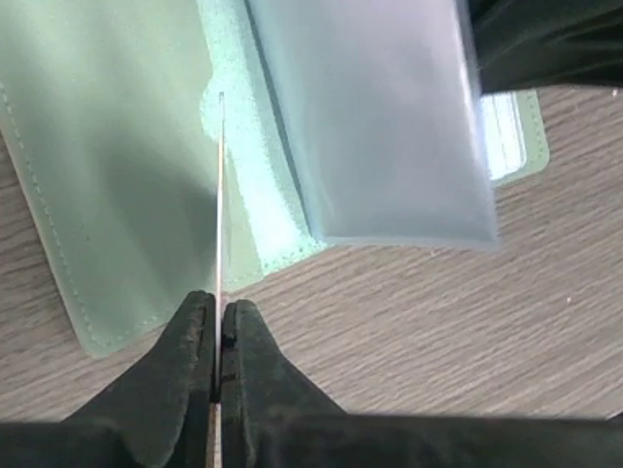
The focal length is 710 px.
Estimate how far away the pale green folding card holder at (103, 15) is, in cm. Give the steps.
Real span ≈ 7.2 cm
Opposite edges: (15, 166), (267, 90)
Apparent span = √((267 - 15)² + (166 - 90)²) = 263 px
Depth = focal length · real span / apparent span = 710 · 7.2 / 263 = 19.4 cm
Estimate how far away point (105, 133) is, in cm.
18.8
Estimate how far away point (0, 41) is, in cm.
17.6
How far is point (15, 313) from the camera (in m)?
0.192
